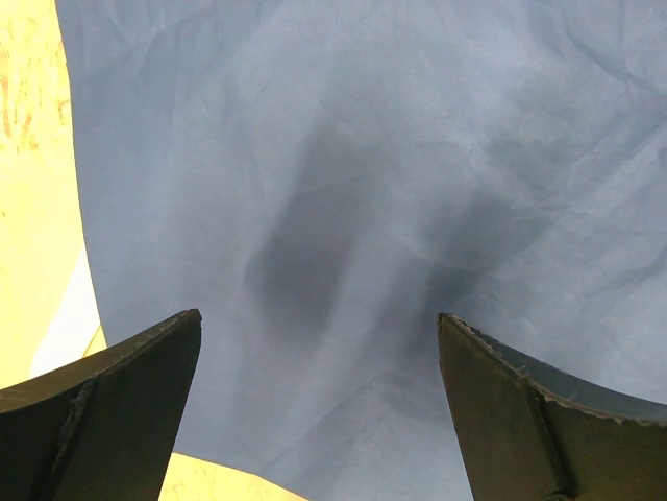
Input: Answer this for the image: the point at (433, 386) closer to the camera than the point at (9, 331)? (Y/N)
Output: Y
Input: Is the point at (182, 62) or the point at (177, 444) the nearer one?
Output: The point at (182, 62)
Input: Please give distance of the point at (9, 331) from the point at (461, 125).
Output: 25.6 centimeters
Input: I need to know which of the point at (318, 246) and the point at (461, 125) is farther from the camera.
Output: The point at (318, 246)
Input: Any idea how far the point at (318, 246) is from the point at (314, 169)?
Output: 3.1 centimeters
